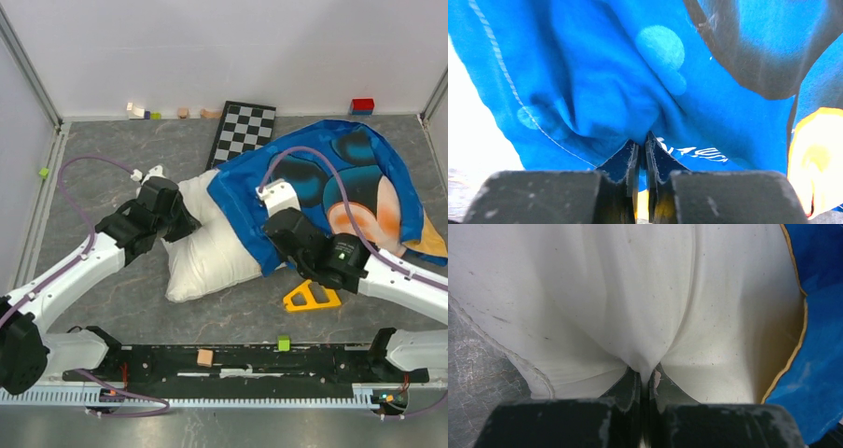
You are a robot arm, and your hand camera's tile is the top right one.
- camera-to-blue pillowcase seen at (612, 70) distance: 4.6 inches
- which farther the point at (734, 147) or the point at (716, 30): The point at (734, 147)
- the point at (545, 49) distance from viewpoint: 4.3 inches
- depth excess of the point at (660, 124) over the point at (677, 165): 2.0 inches
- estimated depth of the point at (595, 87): 4.8 inches
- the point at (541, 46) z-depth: 4.3 inches
